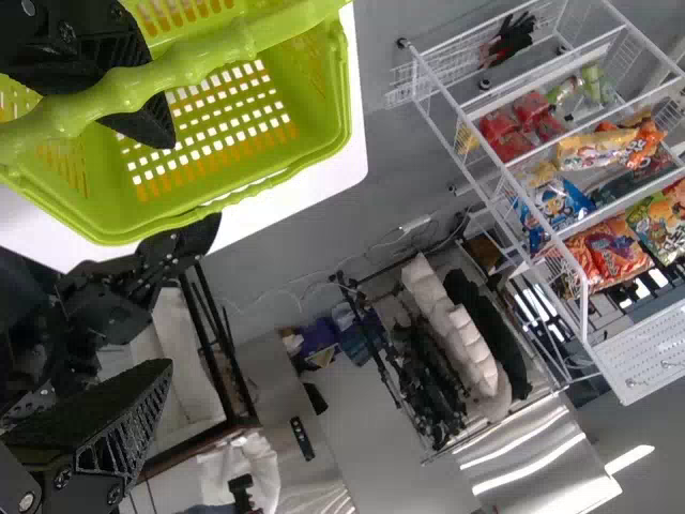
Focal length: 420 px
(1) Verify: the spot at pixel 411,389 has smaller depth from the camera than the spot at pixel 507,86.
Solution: no
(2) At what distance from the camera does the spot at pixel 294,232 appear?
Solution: 2.62 metres
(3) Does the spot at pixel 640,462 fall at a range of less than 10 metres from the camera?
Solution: yes
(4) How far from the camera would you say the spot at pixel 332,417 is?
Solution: 4.80 metres
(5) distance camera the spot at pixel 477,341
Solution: 3.01 metres
